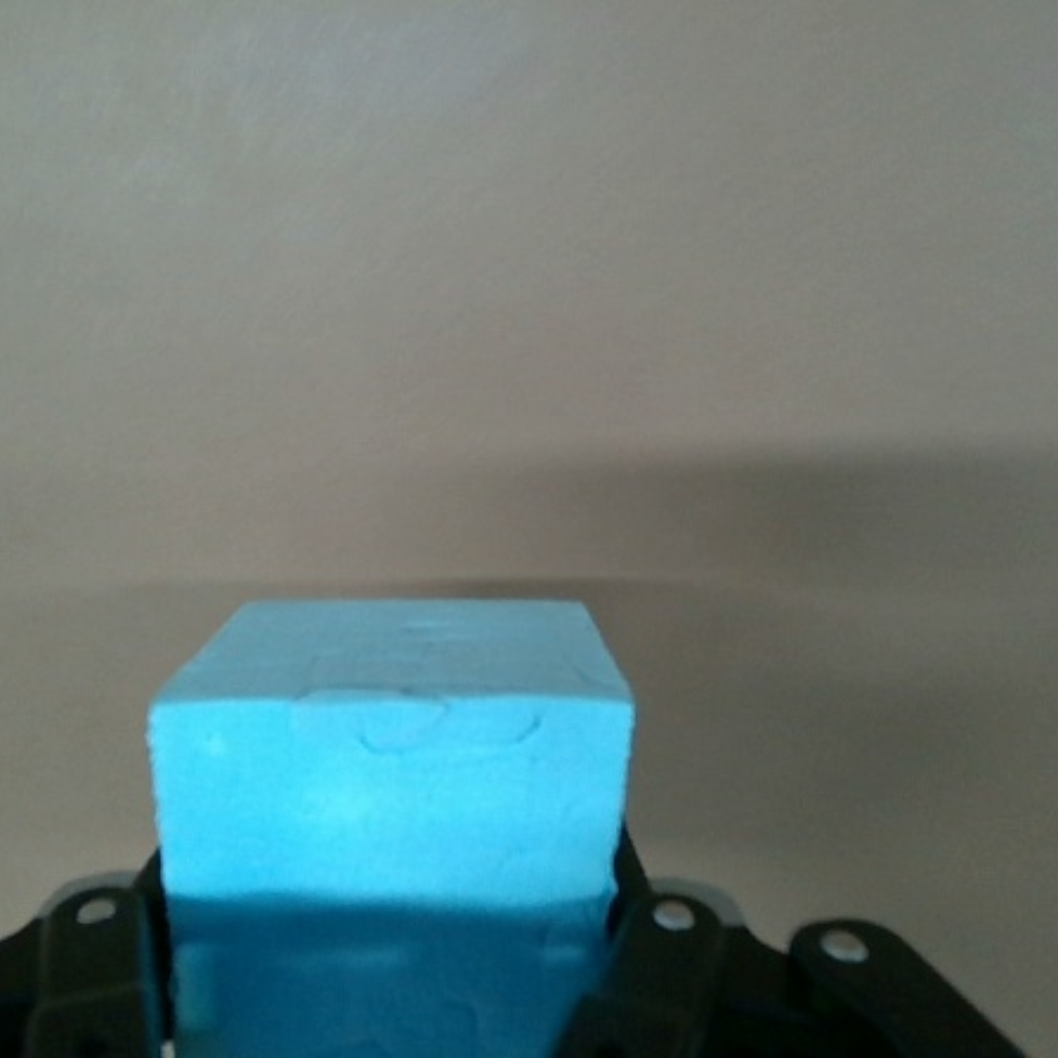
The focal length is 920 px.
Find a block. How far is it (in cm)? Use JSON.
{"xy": [390, 775], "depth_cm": 11.9}
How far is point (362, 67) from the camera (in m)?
0.209
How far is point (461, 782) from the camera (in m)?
0.120
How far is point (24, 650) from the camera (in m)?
0.249
